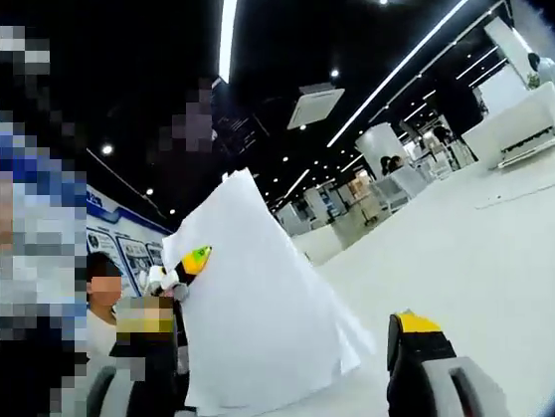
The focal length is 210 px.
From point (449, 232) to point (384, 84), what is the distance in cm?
458.8

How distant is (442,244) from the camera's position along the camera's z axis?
0.28 meters

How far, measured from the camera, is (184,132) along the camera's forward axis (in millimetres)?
878

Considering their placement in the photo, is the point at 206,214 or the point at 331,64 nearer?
the point at 206,214

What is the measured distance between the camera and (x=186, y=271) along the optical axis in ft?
0.86

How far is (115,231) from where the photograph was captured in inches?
86.02

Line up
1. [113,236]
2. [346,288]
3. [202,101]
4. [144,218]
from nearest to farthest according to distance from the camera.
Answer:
[346,288] < [202,101] < [113,236] < [144,218]

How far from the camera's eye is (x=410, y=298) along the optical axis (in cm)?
21.3

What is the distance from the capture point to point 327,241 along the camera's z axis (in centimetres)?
214.8

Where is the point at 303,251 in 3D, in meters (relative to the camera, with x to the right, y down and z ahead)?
(0.266, 0.430, 2.075)

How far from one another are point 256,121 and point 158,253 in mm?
3732

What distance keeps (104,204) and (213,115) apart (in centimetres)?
246.9

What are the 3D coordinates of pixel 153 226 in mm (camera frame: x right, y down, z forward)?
(-2681, 348, 3968)

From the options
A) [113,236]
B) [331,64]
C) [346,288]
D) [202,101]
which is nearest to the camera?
[346,288]

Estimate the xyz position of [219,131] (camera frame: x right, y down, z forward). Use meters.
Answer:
(-0.247, -0.329, 0.831)

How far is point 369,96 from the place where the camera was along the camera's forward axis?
3.89 metres

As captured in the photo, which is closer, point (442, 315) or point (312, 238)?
point (442, 315)

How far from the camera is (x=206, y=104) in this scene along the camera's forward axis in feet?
2.63

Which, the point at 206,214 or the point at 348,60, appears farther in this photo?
the point at 348,60

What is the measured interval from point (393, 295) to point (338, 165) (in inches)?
207.74

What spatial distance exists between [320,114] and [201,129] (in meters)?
3.23

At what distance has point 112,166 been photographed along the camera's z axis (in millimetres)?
2316

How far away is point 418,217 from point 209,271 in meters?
0.58
